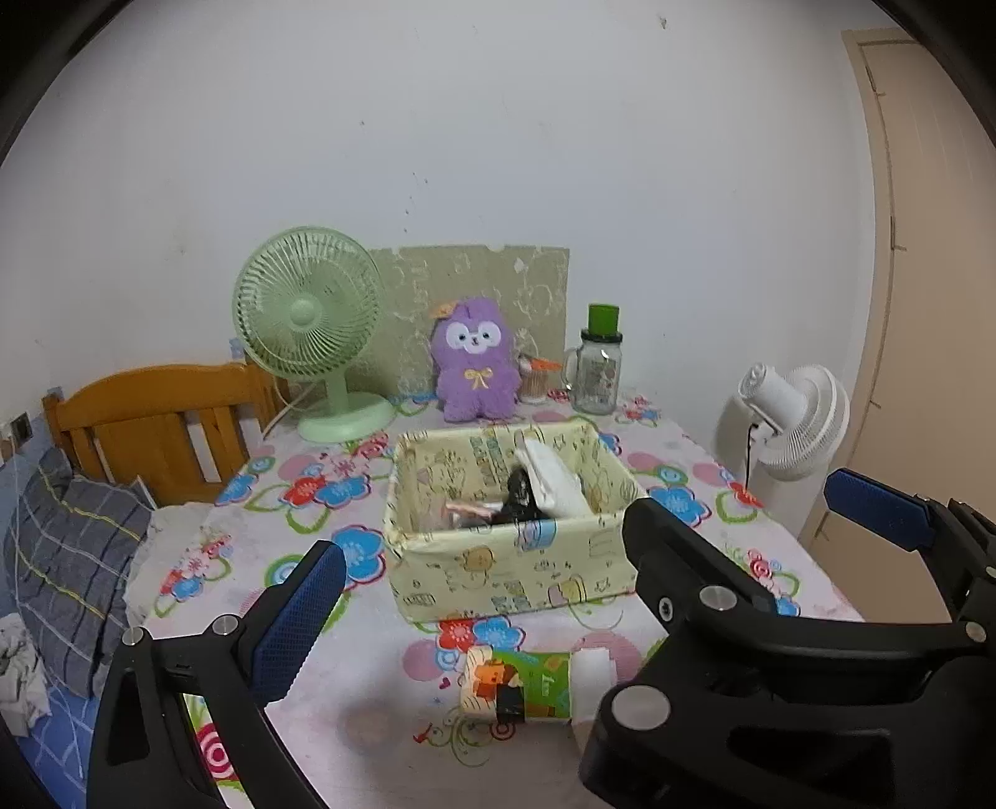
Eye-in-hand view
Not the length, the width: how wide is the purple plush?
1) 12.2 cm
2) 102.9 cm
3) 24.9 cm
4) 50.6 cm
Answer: 1) 12.2 cm
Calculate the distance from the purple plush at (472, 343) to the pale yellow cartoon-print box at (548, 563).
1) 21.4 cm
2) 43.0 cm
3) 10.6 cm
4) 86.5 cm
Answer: 2) 43.0 cm
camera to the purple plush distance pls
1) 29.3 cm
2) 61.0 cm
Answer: 2) 61.0 cm
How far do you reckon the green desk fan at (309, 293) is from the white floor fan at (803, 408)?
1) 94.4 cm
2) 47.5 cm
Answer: 1) 94.4 cm
